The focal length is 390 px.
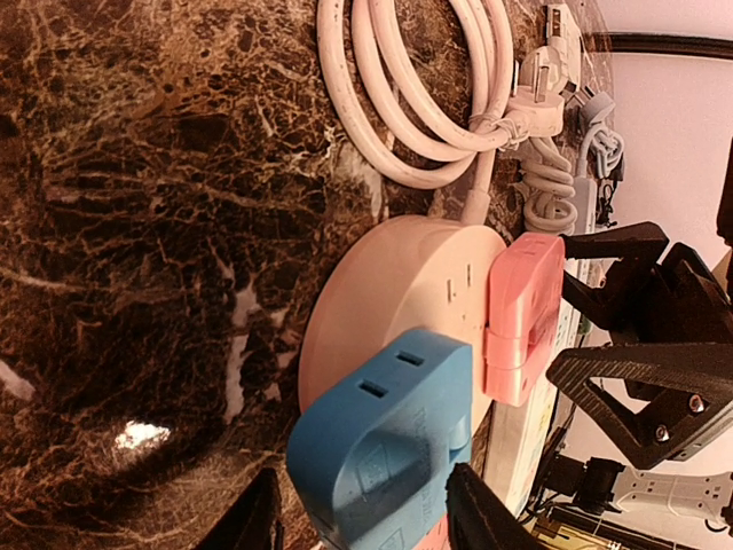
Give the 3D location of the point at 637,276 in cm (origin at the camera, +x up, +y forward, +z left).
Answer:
(0.0, 17.4, -15.0)

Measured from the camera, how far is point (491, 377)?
0.477 feet

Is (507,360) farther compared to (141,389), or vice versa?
(507,360)

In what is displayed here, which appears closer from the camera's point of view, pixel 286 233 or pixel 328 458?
pixel 328 458

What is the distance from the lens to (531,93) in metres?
0.17

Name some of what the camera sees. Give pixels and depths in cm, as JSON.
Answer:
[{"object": "pink plug", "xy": [526, 315], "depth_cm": 12.9}, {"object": "blue plug", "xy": [378, 448], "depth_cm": 7.5}, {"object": "round socket", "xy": [389, 292], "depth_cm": 10.2}]

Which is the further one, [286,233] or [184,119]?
[286,233]

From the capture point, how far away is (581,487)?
486 mm

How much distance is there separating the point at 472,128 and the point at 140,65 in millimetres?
131

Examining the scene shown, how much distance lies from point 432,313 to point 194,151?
0.249 feet

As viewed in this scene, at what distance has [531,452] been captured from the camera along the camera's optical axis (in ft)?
0.93

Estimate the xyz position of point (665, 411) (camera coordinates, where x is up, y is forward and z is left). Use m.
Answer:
(-0.056, 0.120, -0.128)

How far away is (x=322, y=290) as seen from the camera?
116 millimetres

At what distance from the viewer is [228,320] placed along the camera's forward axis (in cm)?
9.6

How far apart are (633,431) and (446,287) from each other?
11.0 centimetres

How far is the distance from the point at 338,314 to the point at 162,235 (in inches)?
2.02

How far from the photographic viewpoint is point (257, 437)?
108 mm

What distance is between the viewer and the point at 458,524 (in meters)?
0.08
